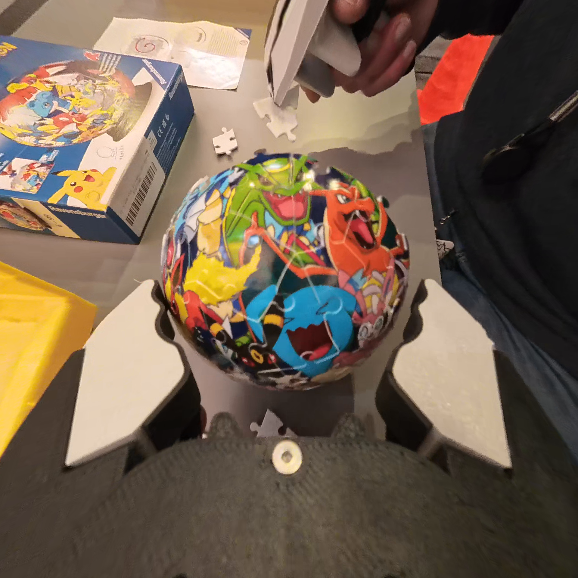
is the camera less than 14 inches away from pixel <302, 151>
Yes.
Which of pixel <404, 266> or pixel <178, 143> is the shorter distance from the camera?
Pixel <404, 266> is closest.
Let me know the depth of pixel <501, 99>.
Close to 8.1 inches.
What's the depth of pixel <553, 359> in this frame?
The camera is 7.9 inches from pixel <553, 359>.
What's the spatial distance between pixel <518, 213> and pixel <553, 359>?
Roughly 4.9 inches in a straight line.
